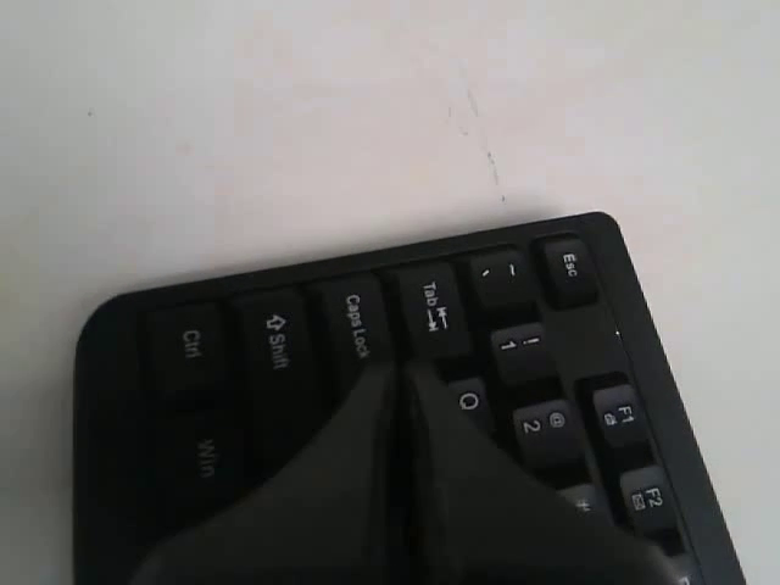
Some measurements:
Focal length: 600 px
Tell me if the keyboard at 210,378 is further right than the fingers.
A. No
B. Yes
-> A. No
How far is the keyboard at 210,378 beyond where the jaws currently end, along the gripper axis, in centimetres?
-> 1.7cm.
